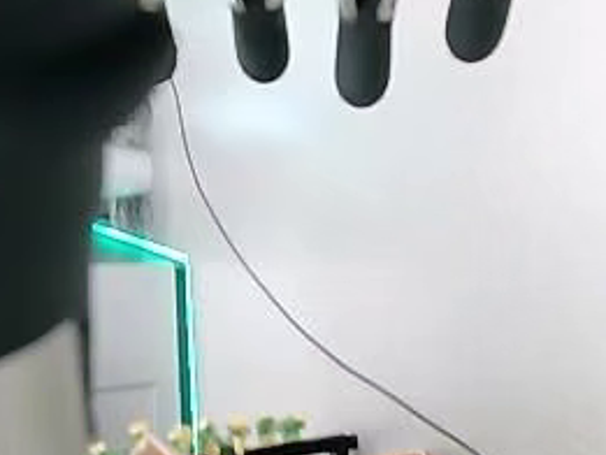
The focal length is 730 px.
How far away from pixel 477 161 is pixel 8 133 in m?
1.074

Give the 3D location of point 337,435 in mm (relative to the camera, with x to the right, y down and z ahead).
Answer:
(62, 373, 1309)

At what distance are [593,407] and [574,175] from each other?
0.288 metres

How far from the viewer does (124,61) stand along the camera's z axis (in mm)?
73

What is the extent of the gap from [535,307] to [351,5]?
882mm

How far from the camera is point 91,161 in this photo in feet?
0.251

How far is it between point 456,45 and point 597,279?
79.5cm

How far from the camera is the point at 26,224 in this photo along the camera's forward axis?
7.4cm

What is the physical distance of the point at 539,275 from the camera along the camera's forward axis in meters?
0.988

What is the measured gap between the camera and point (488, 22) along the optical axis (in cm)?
17.7

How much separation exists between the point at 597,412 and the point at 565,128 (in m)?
0.356

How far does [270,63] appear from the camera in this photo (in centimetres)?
19.4

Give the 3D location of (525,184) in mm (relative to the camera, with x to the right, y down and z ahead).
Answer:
(303, -59, 1016)

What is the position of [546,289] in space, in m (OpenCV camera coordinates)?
(0.319, 0.081, 0.975)

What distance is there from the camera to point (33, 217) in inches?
2.90

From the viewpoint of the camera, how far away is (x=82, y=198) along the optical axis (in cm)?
7.8

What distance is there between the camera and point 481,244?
1.080m
